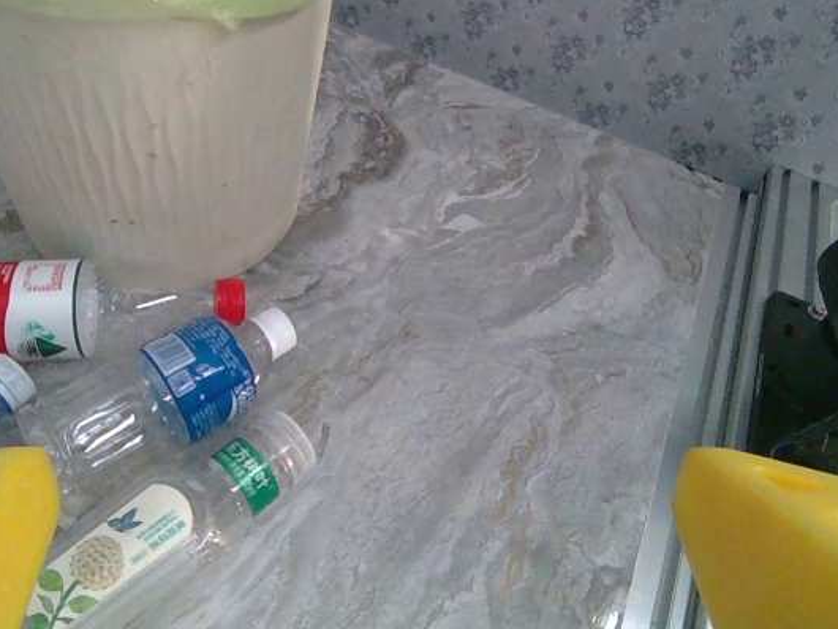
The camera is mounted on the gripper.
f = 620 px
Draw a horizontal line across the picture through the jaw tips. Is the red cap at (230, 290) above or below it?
above
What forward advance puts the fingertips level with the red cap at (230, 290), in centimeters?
28.5
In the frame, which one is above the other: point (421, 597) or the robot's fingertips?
the robot's fingertips
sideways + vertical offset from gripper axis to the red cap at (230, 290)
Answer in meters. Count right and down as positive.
-0.086, 0.126
